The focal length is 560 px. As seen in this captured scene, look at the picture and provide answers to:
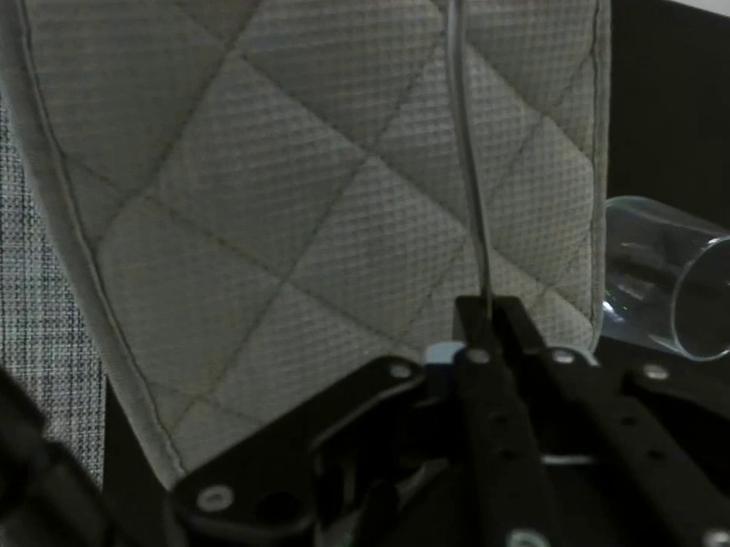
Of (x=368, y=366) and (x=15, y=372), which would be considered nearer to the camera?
(x=368, y=366)

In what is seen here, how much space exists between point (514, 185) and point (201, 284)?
122 millimetres

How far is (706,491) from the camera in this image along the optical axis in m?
0.076

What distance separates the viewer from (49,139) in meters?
0.154

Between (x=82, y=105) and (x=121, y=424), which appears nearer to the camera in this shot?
(x=82, y=105)

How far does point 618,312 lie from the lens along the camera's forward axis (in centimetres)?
34.2

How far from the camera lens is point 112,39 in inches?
5.93

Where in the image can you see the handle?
(466, 145)

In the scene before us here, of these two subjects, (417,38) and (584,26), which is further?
(584,26)

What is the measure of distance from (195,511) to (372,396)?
0.040 m

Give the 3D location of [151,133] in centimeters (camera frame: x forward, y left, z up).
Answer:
(16.3, 6.1, 4.0)

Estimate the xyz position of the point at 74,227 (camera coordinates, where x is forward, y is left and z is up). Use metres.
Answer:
(0.164, 0.084, 0.013)

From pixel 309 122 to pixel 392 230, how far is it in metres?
0.048

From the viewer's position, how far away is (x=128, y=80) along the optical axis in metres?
0.156

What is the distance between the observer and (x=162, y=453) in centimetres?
19.9

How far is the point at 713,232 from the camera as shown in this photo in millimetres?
283

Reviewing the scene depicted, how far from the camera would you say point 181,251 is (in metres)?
0.177

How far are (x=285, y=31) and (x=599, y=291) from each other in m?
0.177
